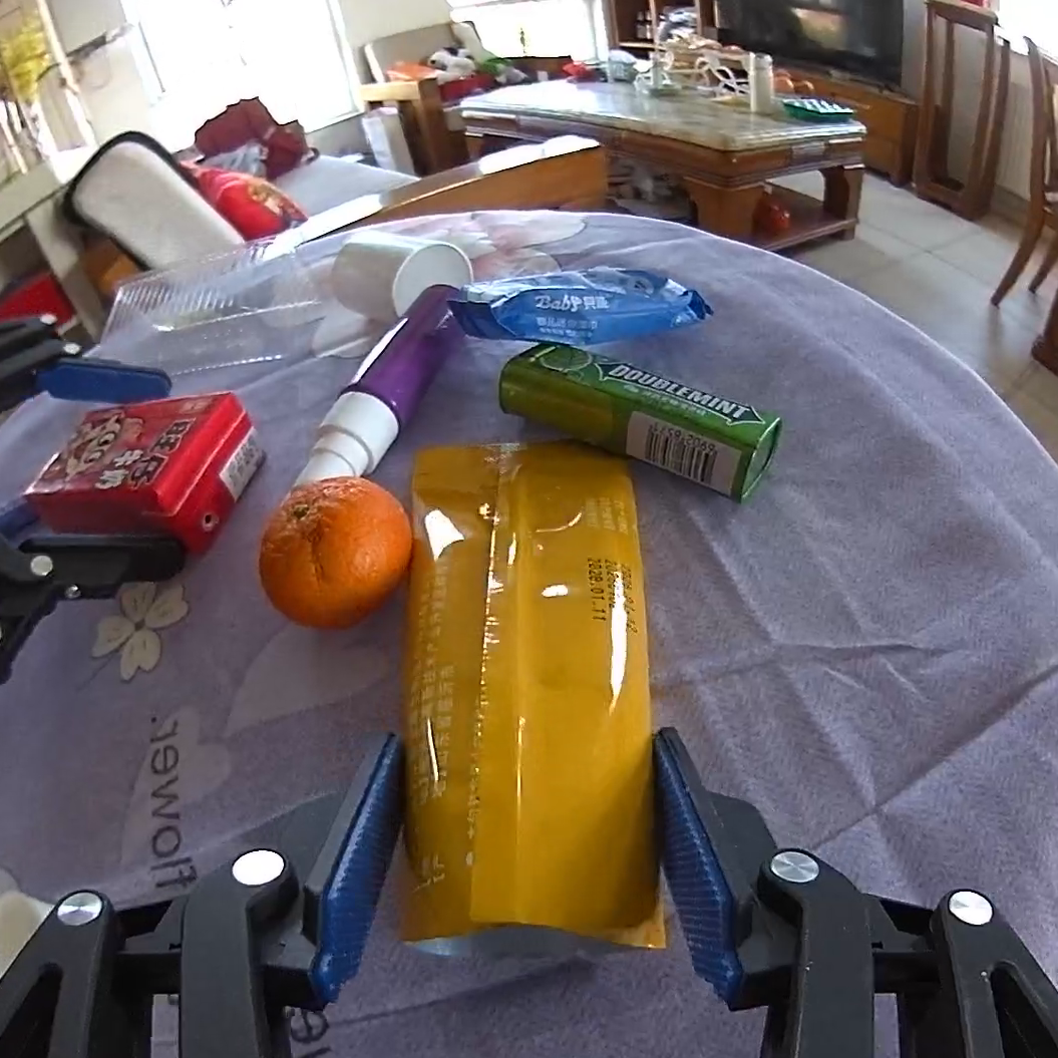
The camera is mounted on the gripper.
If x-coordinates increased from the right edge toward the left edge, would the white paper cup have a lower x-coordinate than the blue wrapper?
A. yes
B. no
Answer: B
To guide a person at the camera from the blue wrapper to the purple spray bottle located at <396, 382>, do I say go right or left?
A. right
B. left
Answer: B
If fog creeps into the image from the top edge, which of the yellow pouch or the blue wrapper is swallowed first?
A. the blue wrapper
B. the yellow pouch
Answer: A
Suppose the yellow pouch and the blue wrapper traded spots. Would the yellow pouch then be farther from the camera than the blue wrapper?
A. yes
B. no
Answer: A
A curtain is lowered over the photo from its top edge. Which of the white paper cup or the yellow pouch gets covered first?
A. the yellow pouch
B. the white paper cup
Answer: B
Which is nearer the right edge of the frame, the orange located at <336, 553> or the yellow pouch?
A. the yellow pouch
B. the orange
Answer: A
